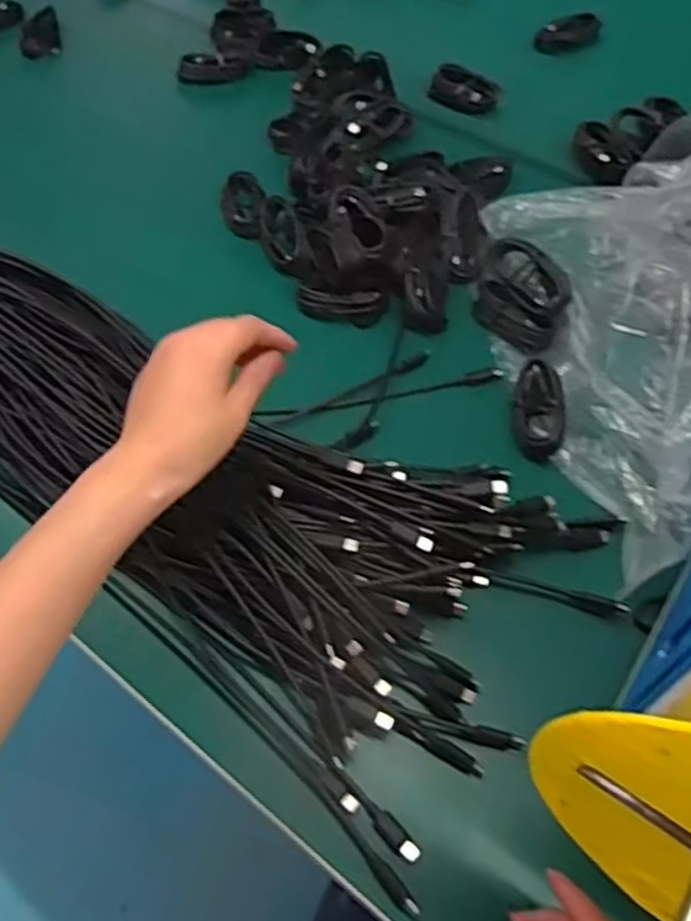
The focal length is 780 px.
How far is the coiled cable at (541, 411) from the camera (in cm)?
58.1
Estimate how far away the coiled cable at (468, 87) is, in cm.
81.4
